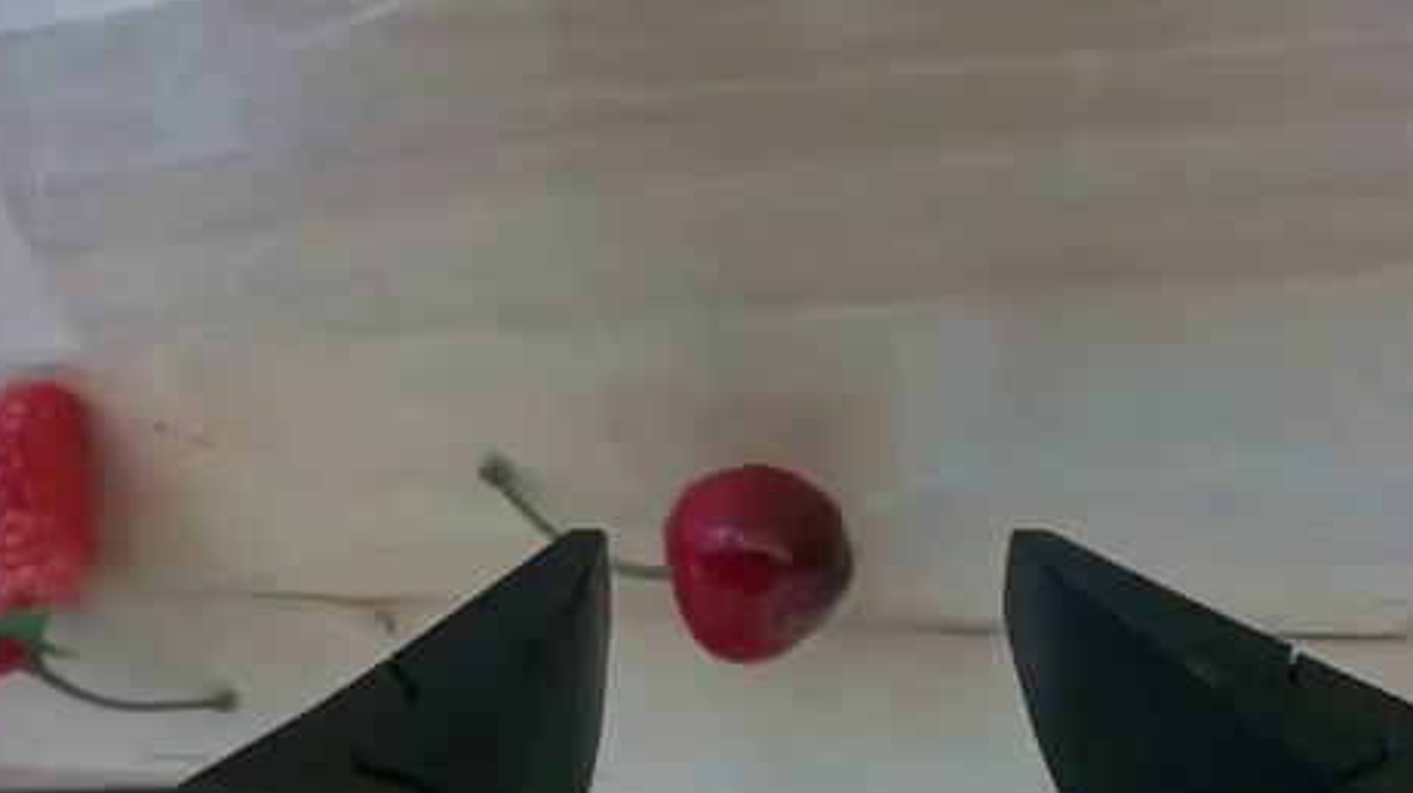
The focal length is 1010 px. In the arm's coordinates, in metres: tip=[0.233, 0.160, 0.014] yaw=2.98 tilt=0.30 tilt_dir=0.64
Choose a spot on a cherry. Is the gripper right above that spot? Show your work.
Cherry: pixel (757, 567)
Spot straight below the gripper: (856, 458)
Gap right in the picture ≈ -0.009 m
Gap up in the picture ≈ -0.006 m
Picture right, in the arm's axes = (cos(yaw), sin(yaw)) = (cos(2.98), sin(2.98)) = (-0.987, 0.161)
Picture up, in the arm's axes = (-sin(yaw), cos(yaw)) = (-0.161, -0.987)
Move = gap right × picture right + gap up × picture up = -0.009 × (-0.987, 0.161) + (-0.006) × (-0.161, -0.987) = (0.010, 0.004) m
New position = tip + move = (0.233, 0.160) + (0.010, 0.004) = (0.243, 0.164) m
Distance to move = √(0.010² + 0.004²) = 0.011 m
Lined up (within 0.02 m)? 0.011 < 0.02, so yes
